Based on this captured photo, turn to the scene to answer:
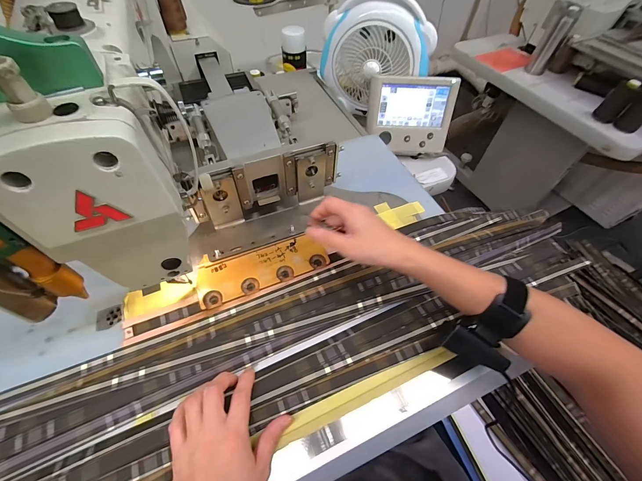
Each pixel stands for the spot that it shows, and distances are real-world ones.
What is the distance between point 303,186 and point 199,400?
302 millimetres

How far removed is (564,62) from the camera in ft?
3.554

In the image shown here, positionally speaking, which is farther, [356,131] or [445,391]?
[356,131]

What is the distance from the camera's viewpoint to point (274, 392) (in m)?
0.320

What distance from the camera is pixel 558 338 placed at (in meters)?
0.286

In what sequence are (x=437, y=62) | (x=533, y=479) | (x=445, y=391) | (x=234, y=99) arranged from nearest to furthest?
1. (x=445, y=391)
2. (x=234, y=99)
3. (x=533, y=479)
4. (x=437, y=62)

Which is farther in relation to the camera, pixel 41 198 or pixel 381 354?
pixel 381 354

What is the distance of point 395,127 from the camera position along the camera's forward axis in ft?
2.296

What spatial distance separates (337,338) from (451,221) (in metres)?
0.275

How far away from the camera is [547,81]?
1.022 meters

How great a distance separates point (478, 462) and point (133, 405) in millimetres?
631

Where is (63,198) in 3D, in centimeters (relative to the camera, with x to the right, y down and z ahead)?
(-17.3, -2.9, 19.7)

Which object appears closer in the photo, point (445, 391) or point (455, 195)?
point (445, 391)

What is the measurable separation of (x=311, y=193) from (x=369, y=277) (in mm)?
160

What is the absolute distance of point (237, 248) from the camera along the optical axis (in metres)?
0.418

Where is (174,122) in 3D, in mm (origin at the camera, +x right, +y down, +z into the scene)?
(-263, -214, 528)

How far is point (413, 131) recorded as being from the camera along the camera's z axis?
706mm

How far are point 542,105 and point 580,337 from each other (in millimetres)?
1064

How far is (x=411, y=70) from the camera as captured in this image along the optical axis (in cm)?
67.2

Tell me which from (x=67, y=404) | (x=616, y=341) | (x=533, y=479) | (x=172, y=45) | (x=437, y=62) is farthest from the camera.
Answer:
(x=437, y=62)

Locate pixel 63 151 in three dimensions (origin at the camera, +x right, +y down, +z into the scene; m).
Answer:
(-0.156, -0.054, 0.178)

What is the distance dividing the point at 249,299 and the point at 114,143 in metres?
0.250

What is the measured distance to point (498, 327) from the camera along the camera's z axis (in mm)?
300
